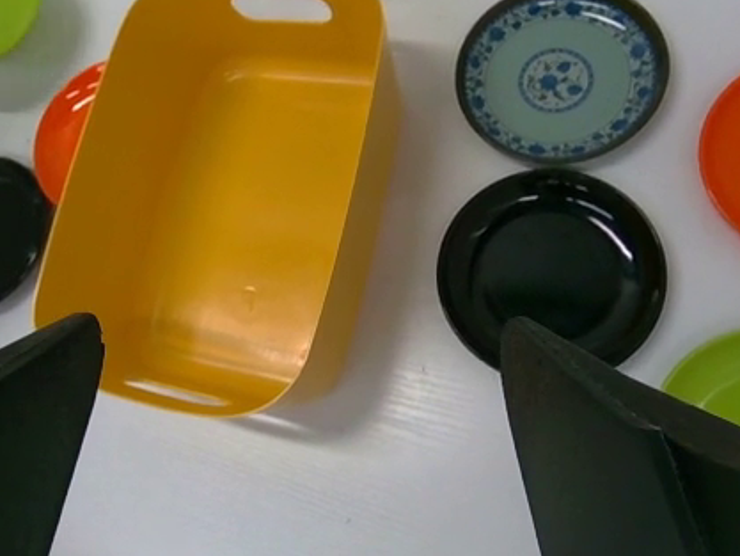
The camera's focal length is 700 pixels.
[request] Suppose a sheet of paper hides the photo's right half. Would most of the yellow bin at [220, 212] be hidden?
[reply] no
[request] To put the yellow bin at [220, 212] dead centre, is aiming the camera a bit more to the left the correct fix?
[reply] yes
